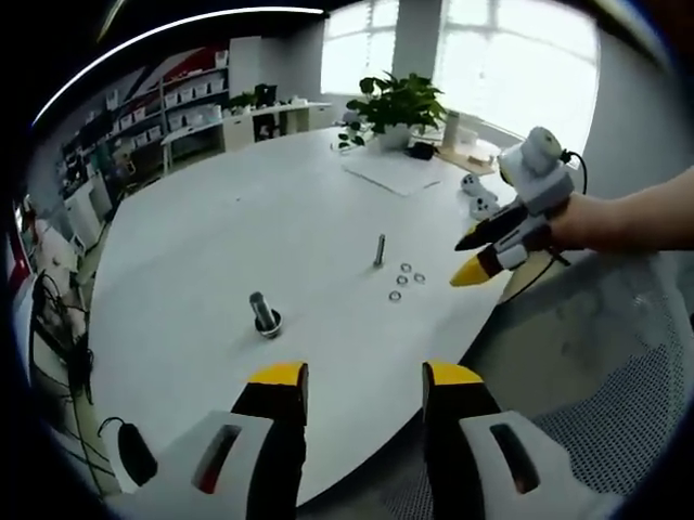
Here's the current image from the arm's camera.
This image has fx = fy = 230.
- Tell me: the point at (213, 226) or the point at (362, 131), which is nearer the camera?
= point at (213, 226)
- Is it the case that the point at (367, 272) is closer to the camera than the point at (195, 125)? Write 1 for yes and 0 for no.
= 1
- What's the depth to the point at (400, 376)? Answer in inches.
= 9.8
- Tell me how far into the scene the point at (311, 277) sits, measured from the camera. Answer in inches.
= 13.8
